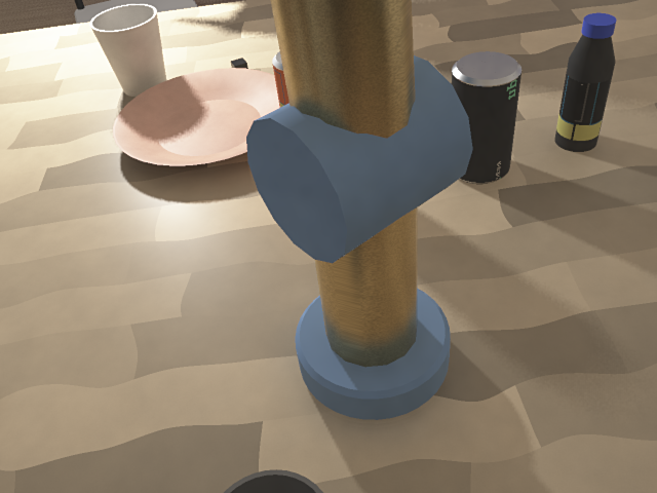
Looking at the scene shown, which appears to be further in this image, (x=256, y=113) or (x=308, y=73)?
(x=256, y=113)

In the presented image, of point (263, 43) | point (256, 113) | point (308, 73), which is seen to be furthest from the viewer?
point (263, 43)

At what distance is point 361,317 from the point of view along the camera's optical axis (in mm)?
430

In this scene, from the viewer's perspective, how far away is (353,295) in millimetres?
417

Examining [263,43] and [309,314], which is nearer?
[309,314]

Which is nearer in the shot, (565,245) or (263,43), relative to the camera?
(565,245)

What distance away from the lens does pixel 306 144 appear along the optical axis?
322 millimetres

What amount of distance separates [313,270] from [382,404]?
17.7 cm

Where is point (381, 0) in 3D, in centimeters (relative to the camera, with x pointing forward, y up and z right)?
(29.3, 11.5, 2.5)

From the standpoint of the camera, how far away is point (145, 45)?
0.839m

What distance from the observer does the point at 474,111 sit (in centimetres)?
61.0

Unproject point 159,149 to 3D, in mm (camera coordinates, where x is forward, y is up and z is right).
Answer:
(770, 119, -207)

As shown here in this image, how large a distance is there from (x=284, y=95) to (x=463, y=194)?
0.213m

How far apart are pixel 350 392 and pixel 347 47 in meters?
0.252

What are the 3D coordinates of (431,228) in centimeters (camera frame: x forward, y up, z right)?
(62.6, 1.8, 10.3)

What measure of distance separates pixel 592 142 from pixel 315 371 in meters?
0.426

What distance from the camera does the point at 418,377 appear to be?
0.456 meters

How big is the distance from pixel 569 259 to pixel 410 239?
0.796ft

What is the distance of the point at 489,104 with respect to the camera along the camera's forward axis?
0.601m

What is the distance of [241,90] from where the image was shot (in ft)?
2.800

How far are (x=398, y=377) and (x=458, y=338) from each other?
8.8 centimetres

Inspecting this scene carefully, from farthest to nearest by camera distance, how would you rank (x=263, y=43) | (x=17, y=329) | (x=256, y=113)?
1. (x=263, y=43)
2. (x=256, y=113)
3. (x=17, y=329)

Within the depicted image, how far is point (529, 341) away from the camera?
1.683 feet
